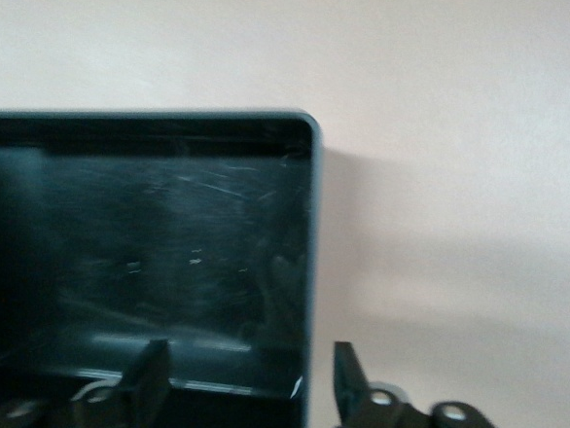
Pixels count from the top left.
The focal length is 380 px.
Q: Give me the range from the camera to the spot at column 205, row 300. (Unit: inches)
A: Approximately 11.9 inches.
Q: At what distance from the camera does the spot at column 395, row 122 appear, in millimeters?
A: I'd say 286 millimeters.
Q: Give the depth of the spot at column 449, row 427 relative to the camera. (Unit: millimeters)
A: Close to 97 millimeters.
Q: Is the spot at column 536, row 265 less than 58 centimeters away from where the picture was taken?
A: yes
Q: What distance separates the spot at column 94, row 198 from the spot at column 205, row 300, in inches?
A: They're about 4.8 inches apart.
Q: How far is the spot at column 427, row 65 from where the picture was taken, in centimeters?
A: About 27.8 centimeters from the camera.
